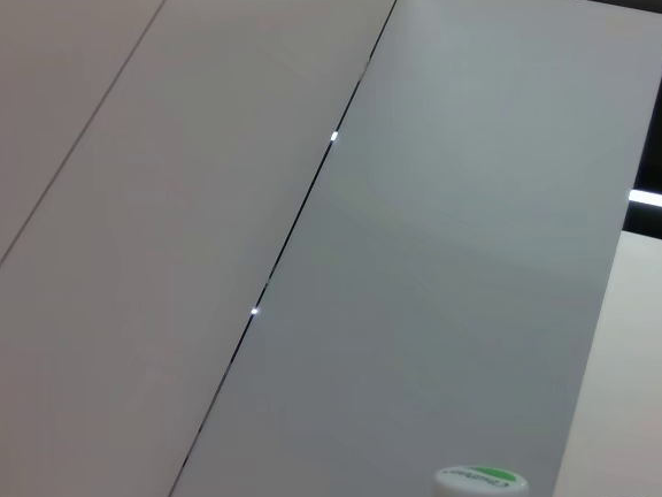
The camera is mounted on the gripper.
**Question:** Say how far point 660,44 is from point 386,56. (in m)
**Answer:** Around 0.373 m.

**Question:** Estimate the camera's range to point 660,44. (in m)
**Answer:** Around 0.972 m.

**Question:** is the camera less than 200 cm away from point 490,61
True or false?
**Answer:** True.

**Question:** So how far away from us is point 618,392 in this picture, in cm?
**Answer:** Around 296.2 cm.

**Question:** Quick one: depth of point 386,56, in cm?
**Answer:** Around 104.0 cm.

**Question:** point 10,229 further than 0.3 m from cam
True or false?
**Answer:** True.

